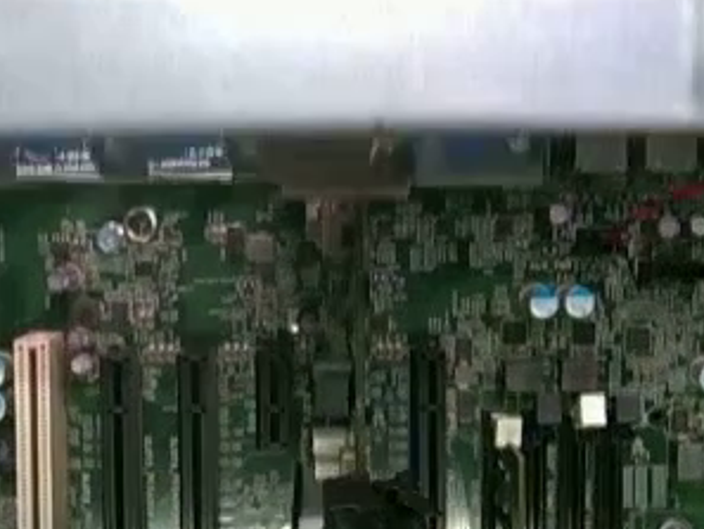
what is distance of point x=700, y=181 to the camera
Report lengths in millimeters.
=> 250 mm
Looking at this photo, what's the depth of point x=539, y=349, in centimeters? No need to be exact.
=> 25 cm
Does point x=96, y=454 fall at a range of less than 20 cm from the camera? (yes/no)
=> no
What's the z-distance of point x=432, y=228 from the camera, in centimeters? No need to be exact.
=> 25 cm
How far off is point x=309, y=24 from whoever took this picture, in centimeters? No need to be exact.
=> 10 cm
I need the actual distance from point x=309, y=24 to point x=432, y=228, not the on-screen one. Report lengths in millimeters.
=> 156 mm
